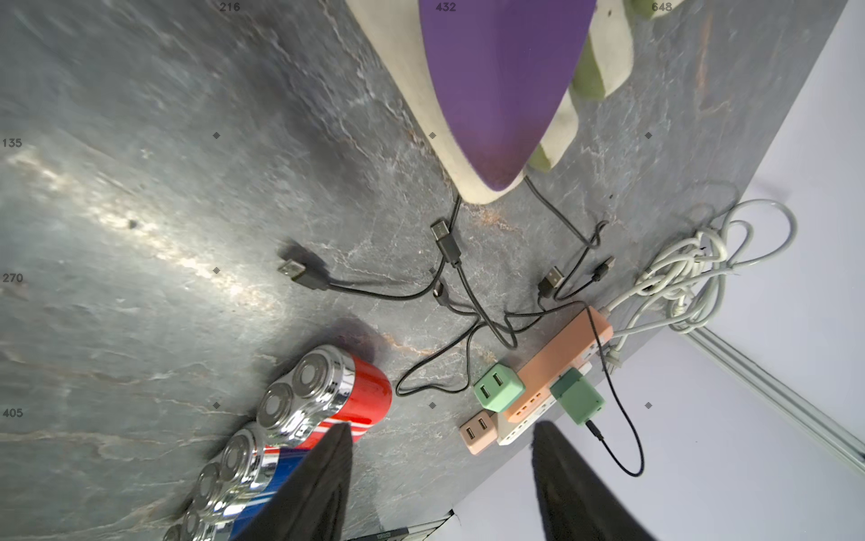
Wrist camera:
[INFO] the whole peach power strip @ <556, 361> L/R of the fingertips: right
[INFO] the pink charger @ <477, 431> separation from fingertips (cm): 31
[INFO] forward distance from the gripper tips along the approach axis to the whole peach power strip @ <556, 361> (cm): 21
